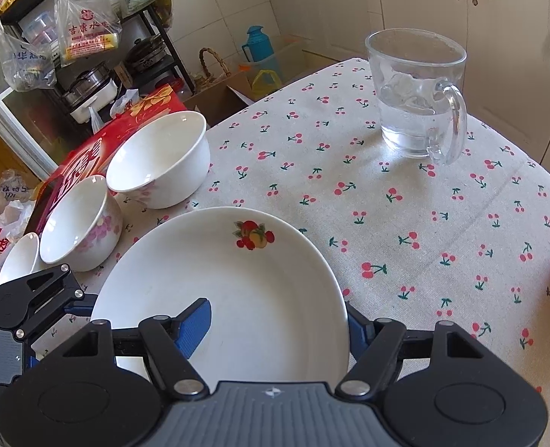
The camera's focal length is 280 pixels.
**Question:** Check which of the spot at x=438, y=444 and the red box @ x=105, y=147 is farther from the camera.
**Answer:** The red box @ x=105, y=147.

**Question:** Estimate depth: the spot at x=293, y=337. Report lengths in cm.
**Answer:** Approx. 13.8 centimeters.

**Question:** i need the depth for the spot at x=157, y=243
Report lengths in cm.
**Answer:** Approx. 17.4 centimeters.

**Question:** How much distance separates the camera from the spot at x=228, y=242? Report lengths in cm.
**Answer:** Approx. 17.4 centimeters.

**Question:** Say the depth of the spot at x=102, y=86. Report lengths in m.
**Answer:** Approx. 0.951 meters.

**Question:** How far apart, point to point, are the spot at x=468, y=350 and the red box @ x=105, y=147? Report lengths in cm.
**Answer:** Approx. 61.9 centimeters.

